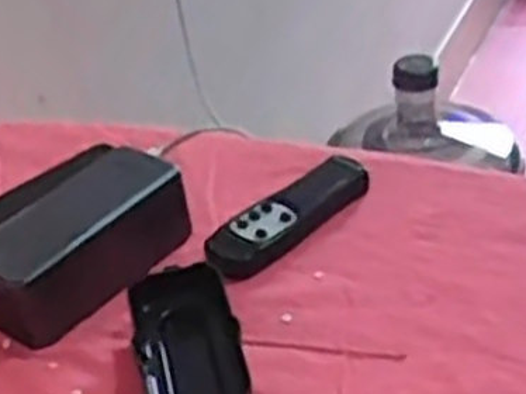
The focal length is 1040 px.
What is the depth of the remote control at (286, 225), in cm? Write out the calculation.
Opposite edges: (212, 266), (363, 165)
Real size parallel to the image plane ≈ 10.8 cm
Apparent size = √((363 − 212)² + (266 − 165)²) = 182 px
Depth = focal length × real size ÷ apparent size = 1040 × 10.8 ÷ 182 = 61.7 cm
